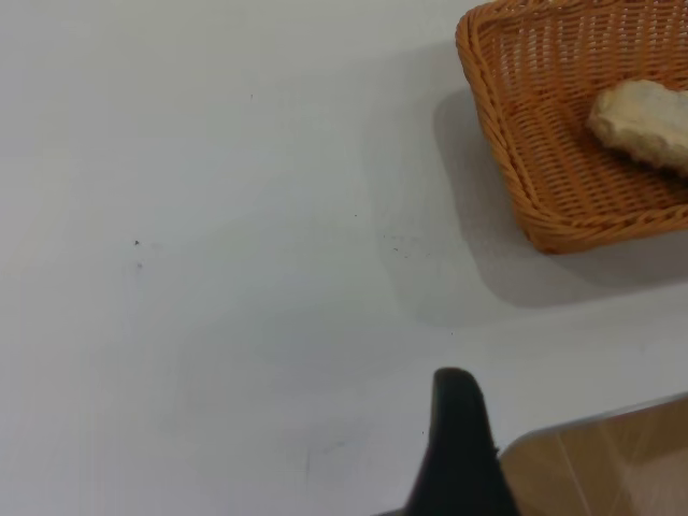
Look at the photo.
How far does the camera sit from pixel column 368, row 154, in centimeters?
52.5 centimeters or so.

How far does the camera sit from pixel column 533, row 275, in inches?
Estimated at 18.5 inches.

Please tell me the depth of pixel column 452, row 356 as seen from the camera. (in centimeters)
Estimated at 44.3 centimeters.

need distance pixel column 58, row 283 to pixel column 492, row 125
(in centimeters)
Around 32.4 centimeters, point to point.

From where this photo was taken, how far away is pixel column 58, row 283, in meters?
Roughly 0.479 meters from the viewpoint.

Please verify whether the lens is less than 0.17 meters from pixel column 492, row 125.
no

